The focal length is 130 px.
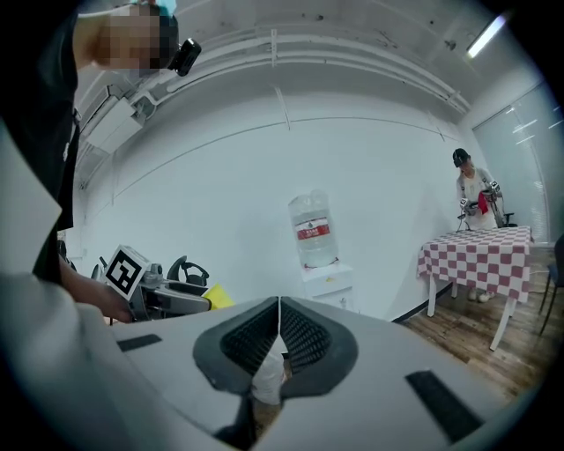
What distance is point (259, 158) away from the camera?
3.299ft

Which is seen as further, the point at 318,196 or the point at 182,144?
the point at 182,144

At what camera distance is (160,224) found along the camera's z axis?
1018 mm

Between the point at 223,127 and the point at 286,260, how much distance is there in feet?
4.39

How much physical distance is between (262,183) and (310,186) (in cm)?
37.2

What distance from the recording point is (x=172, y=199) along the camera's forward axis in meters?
1.02

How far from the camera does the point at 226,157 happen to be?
3.338 feet

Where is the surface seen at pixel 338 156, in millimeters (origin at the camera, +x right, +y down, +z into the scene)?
(471, -593, 989)

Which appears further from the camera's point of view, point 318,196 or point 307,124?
point 307,124

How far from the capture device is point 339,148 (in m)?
0.99

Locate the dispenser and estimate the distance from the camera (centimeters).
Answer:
(328, 284), 66.0 centimeters

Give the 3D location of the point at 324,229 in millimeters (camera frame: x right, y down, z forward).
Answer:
(235, 13, 723)

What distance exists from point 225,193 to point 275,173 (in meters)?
0.43

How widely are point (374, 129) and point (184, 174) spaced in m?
1.89

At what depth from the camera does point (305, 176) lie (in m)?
0.99

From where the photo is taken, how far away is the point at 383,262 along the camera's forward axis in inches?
36.21

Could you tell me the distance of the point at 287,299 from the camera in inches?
3.90
